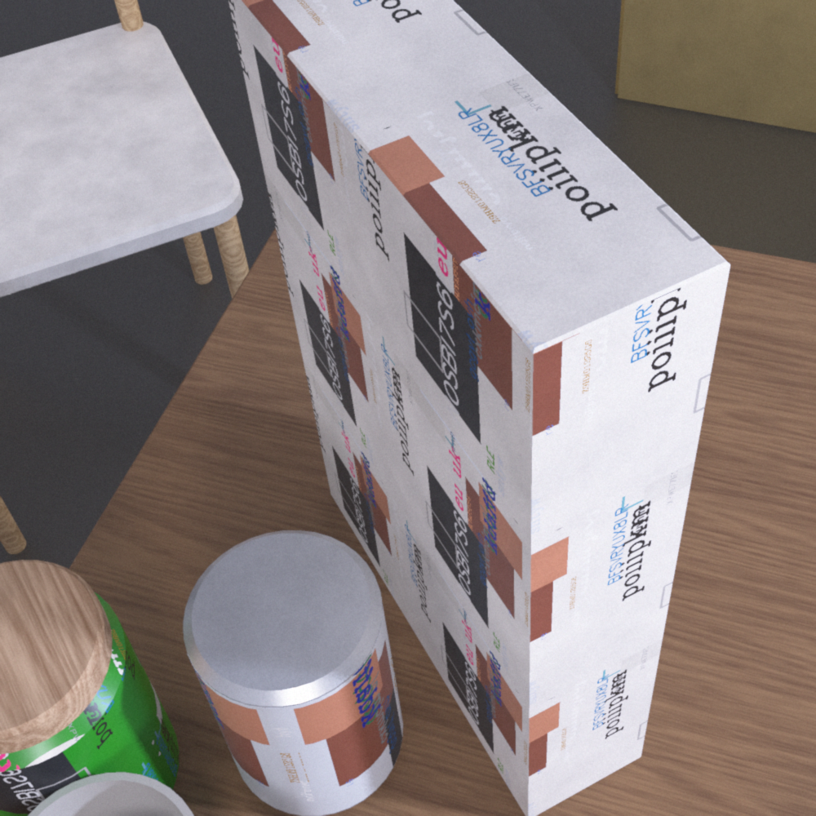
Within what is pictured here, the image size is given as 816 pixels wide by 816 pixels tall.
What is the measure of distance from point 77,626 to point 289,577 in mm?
78

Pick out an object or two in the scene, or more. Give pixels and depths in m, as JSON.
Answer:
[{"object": "can", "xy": [298, 669], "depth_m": 0.428}]

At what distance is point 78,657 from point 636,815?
23.5cm

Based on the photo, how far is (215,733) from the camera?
21.02 inches

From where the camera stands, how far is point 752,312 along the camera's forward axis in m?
0.671

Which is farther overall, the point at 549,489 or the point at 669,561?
the point at 669,561

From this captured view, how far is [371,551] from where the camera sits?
572 millimetres

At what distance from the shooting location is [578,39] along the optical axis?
2.281 metres

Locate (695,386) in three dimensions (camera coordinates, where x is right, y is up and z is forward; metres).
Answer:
(0.077, 0.006, 0.324)

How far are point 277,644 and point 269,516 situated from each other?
175 mm

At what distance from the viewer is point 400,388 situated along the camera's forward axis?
401 millimetres

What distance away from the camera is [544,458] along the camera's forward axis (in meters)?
0.312

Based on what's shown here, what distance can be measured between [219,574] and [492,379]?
0.605ft

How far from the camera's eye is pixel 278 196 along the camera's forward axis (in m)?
0.447

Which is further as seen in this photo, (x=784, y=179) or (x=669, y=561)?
(x=784, y=179)

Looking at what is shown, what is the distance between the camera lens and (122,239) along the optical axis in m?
1.324

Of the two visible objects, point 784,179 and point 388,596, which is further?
point 784,179

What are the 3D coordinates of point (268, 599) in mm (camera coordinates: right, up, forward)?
(-52, -71, 448)
